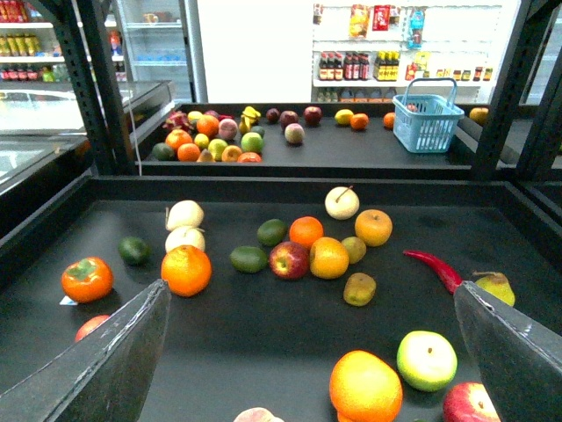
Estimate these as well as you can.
How far is the big orange fruit at (365, 387) beyond where the jaws currently end, along the gripper axis (mm)? Number only.
204
Self-check: in my camera frame, up or down to aim at the big orange fruit at (365, 387)?
down
The big orange fruit at (365, 387) - right of the hand or not? Yes or no?
Yes.
